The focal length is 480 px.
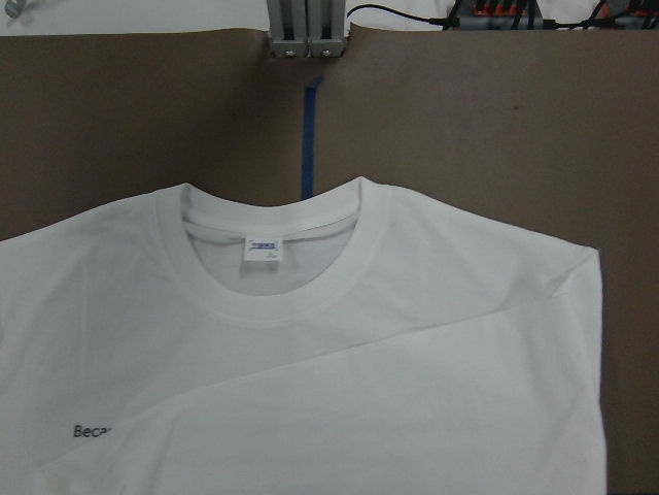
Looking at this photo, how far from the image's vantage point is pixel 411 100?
429 millimetres

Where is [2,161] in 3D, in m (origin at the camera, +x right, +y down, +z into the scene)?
(-0.289, -0.074, 0.417)

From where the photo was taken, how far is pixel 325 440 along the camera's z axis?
36.4 centimetres

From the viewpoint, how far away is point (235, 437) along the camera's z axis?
1.198 feet

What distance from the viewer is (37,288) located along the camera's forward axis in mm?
391

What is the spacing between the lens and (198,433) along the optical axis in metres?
0.366

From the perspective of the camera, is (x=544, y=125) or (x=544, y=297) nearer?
(x=544, y=297)

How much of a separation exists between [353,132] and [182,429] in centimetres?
28.2

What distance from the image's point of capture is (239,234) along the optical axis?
0.400 m

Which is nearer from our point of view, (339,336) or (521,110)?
(339,336)

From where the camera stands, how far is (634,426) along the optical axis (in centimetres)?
36.5

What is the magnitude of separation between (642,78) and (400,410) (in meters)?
0.369

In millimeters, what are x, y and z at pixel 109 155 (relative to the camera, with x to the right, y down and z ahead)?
(-194, -80, 419)

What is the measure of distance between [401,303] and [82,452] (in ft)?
0.891

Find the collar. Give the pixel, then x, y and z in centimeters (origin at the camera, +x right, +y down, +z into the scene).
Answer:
[273, 300], at (-4.7, 4.5, 38.9)

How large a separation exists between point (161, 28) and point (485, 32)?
14.49 inches

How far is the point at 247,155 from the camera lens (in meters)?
0.418

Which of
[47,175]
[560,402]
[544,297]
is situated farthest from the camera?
[47,175]
